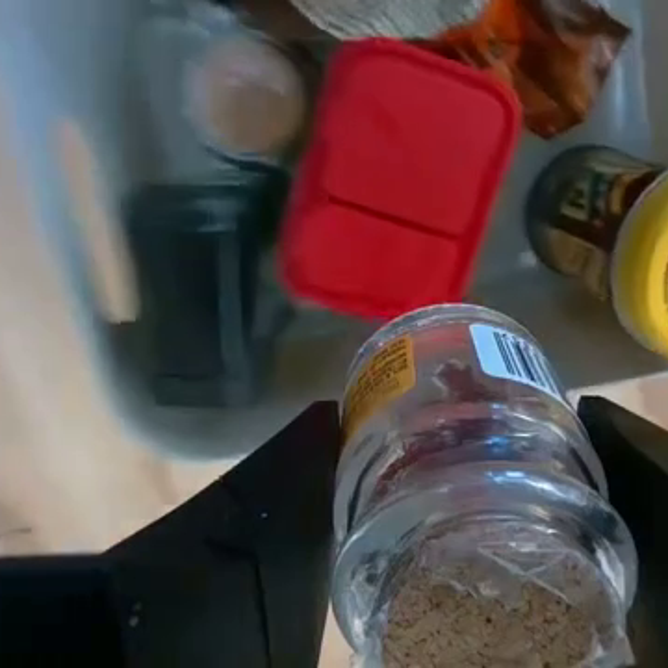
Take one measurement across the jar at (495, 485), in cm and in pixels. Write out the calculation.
True span ~ 3.6 cm
Endpoints: (336, 485), (605, 485)
Span in the image = 605 - 336 = 269 px
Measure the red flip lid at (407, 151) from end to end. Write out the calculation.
True span ~ 6.5 cm
Endpoints: (359, 315), (436, 57)
Span in the image = sqrt((436 - 359)**2 + (315 - 57)**2) = 269 px
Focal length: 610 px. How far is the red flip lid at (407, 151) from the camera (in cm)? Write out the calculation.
Depth = focal length * true span / span in the image = 610 * 6.5 / 269 = 14.7 cm
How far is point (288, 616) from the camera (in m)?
0.070
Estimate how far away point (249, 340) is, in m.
0.239
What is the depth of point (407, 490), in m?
0.068
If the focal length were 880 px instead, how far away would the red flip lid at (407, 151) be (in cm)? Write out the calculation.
Depth = focal length * true span / span in the image = 880 * 6.5 / 269 = 21.3 cm
